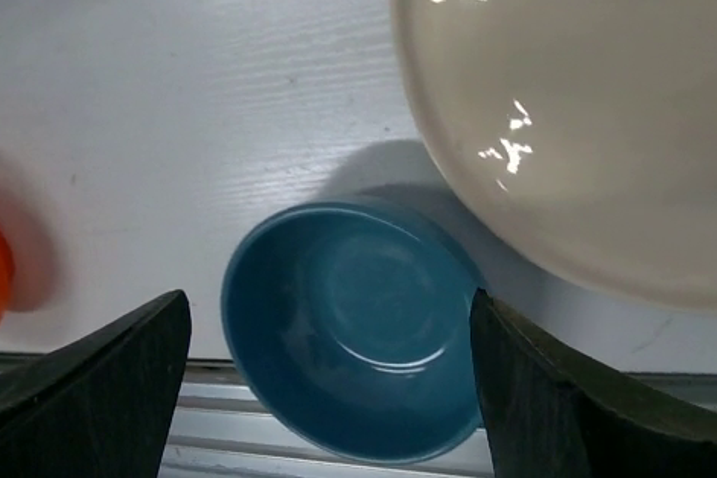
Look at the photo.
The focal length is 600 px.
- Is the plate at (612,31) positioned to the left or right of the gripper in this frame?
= right
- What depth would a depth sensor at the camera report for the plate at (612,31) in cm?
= 19.4
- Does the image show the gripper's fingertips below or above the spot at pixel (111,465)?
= Above
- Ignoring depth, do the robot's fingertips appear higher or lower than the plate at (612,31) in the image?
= Lower
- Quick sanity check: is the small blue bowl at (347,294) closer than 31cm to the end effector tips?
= Yes
